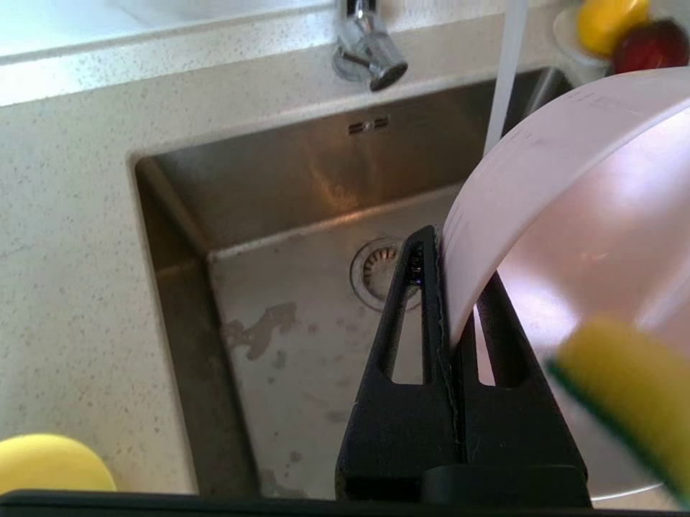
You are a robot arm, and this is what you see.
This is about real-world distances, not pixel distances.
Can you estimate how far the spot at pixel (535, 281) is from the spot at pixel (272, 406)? 43.7cm
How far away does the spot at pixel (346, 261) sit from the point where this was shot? 62.1cm
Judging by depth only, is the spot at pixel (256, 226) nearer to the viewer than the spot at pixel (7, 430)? no
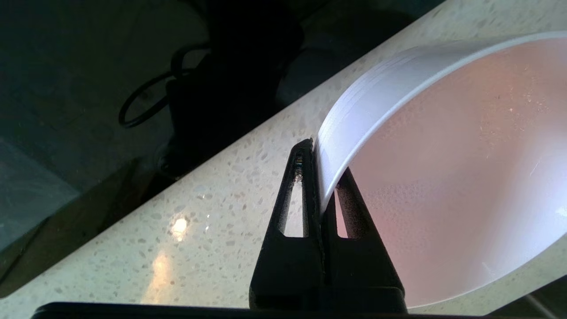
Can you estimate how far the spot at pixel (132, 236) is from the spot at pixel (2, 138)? 6.9cm
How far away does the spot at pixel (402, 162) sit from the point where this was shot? 16.0cm
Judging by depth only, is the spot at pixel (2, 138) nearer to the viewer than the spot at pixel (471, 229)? yes
